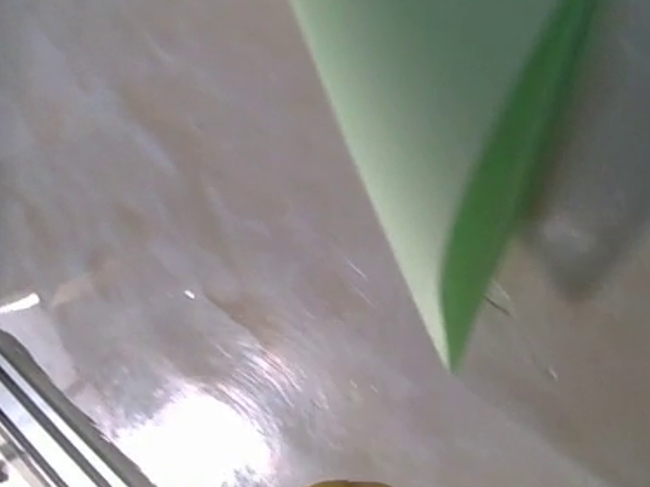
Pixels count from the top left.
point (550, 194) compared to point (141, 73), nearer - Point (550, 194).
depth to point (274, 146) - 12.3cm.
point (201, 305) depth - 15.6cm.
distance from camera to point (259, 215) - 13.2cm.
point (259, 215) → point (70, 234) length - 8.3cm.
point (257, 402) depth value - 15.3cm.
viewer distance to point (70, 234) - 19.1cm.
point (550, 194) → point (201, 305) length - 9.1cm.
